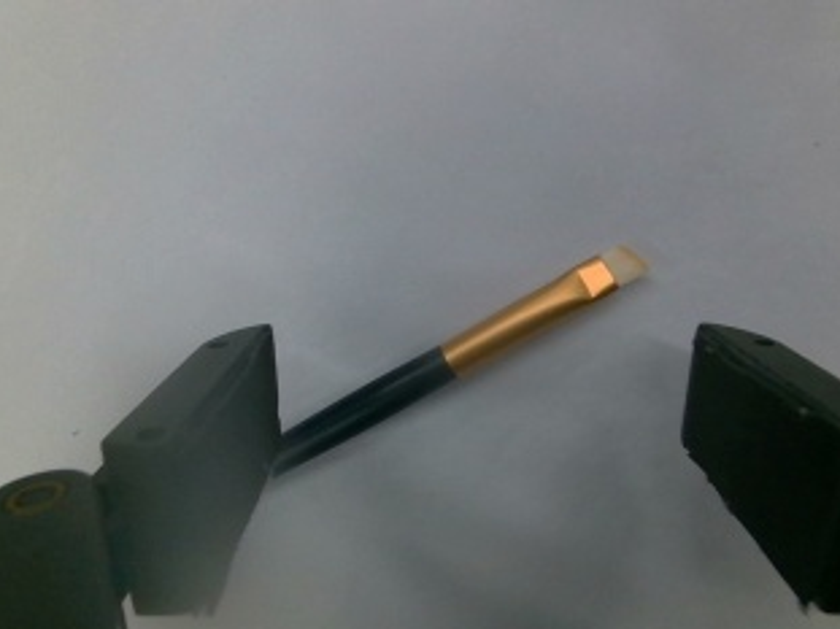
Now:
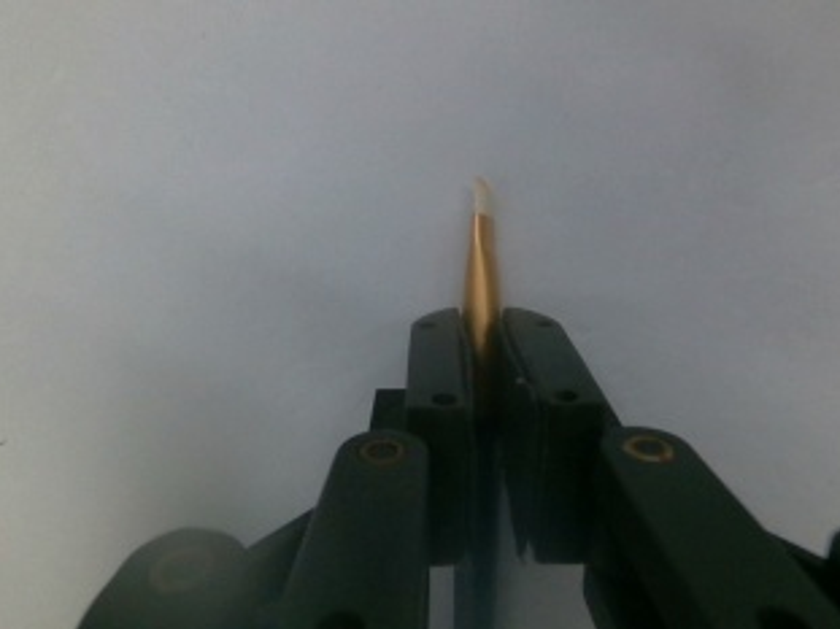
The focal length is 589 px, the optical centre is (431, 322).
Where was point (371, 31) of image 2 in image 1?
[360, 56]
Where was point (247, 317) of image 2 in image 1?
[269, 311]
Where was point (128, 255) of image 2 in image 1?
[170, 266]
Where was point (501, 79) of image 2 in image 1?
[475, 83]
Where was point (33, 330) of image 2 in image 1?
[98, 336]
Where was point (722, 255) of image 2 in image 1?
[695, 219]
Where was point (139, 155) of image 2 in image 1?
[175, 182]
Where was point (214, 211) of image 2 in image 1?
[238, 223]
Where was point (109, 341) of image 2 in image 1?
[157, 341]
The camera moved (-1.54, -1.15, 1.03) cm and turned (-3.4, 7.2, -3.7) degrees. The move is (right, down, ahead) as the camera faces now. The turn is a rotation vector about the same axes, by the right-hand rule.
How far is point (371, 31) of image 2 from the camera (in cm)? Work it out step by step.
Match in image 1: (360, 56)
Lens distortion: small
Corrected for the turn = (360, 56) rotated by (3.4, -7.2, 3.7) degrees = (300, -1)
Parallax in x = 300 - 371 = -71 px
Pixels from centre = 300 - 431 = -131 px
Depth = (focal length * move right - pixels from centre * move ahead) / parallax = (589 * (-1.54) - (-131) * 1.03) / (-71) = (-907.06 - (-134.93)) / (-71) = -772.13 / (-71) = 10.9 cm
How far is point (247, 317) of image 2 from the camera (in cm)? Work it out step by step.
Match in image 1: (269, 311)
Lens distortion: small
Corrected for the turn = (269, 311) rotated by (3.4, -7.2, 3.7) degrees = (188, 261)
Parallax in x = 188 - 247 = -59 px
Pixels from centre = 188 - 431 = -243 px
Depth = (focal length * move right - pixels from centre * move ahead) / parallax = (589 * (-1.54) - (-243) * 1.03) / (-59) = (-907.06 - (-250.29)) / (-59) = -656.77 / (-59) = 11.1 cm
